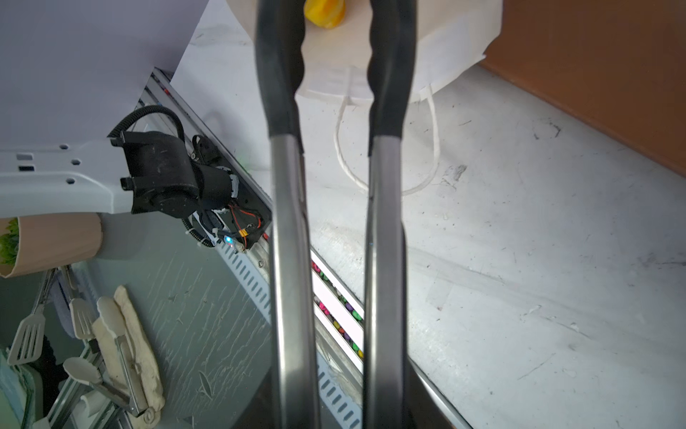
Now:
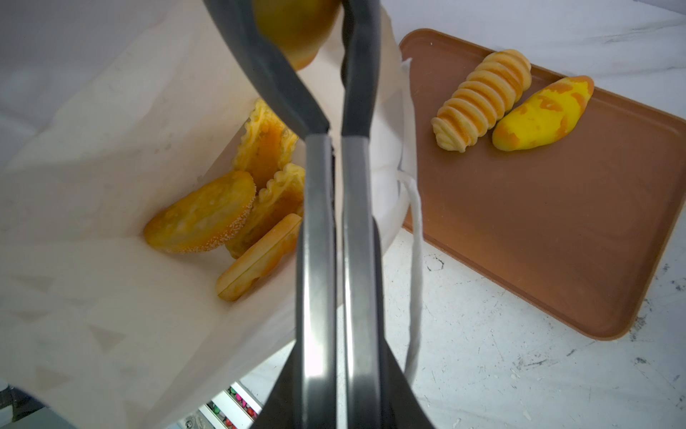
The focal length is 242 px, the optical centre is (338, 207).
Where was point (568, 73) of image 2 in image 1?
out of view
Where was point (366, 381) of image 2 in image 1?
moved
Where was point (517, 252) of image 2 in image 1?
out of view
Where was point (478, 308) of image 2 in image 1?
[600, 188]
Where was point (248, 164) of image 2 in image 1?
out of view
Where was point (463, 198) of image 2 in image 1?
[619, 36]
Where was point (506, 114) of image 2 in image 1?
out of view
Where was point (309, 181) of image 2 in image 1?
moved
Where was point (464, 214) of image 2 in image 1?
[614, 59]
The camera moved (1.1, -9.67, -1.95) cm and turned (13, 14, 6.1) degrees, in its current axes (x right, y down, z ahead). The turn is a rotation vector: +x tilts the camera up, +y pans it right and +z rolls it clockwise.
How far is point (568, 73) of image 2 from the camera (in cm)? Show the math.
Match in image 1: out of view, so can't triangulate
Depth ≈ 32.8 cm
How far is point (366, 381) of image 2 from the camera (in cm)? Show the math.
Match in image 1: it moved, so can't triangulate
Depth ≈ 5.8 cm
